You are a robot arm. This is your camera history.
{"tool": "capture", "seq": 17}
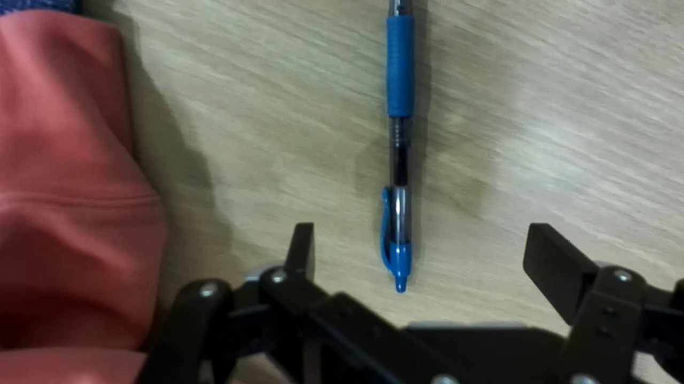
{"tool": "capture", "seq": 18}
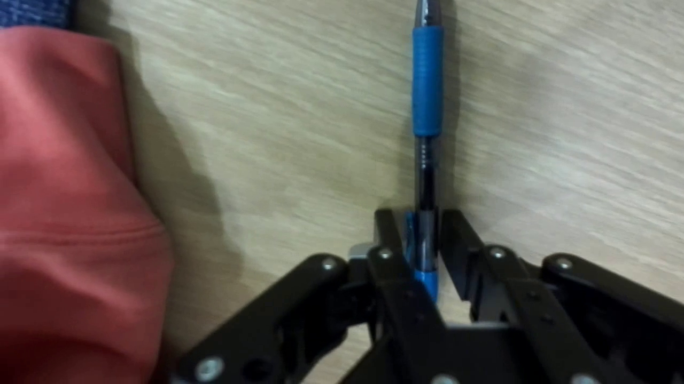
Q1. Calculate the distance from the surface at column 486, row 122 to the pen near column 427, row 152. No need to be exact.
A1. 28 mm

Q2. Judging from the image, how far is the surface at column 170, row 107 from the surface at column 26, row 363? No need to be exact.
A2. 112 mm

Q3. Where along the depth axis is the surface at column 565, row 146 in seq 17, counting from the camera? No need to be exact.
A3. 177 mm

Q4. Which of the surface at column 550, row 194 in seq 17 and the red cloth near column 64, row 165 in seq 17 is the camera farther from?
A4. the surface at column 550, row 194 in seq 17

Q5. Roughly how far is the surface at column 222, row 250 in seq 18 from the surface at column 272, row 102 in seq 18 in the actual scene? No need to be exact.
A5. 72 mm

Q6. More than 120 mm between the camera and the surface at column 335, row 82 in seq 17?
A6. yes

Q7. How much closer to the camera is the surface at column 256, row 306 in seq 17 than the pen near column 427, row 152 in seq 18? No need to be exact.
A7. 40 mm

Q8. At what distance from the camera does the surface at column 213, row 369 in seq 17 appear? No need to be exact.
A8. 87 mm

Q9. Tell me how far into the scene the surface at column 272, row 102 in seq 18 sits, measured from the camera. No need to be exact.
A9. 153 mm

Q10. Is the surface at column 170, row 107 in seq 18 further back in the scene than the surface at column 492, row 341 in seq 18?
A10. yes

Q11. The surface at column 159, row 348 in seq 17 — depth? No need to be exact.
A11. 87 mm

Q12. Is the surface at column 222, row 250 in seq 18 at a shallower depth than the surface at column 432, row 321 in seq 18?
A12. no

